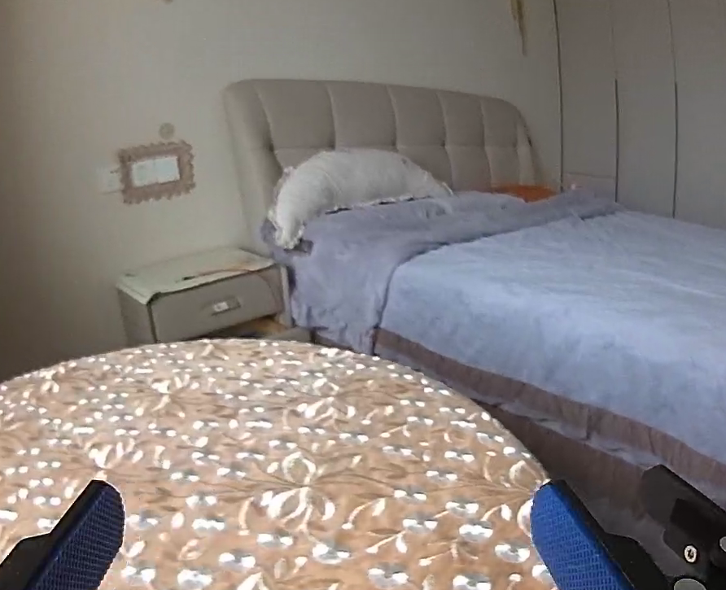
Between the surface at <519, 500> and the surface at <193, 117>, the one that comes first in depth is the surface at <519, 500>.
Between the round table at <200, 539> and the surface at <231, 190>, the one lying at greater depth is the surface at <231, 190>.
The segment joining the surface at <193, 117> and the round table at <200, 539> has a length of 5.3 feet.
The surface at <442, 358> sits 3.9 feet from the camera.
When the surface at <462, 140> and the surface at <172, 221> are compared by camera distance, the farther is the surface at <462, 140>.
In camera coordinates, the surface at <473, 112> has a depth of 8.2 feet.
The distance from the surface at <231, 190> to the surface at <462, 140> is 4.1 feet.
